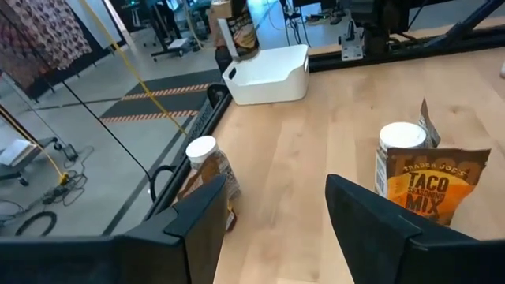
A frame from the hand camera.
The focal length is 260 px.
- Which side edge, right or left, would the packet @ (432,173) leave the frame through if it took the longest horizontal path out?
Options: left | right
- left
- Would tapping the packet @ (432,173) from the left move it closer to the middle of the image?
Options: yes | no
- no
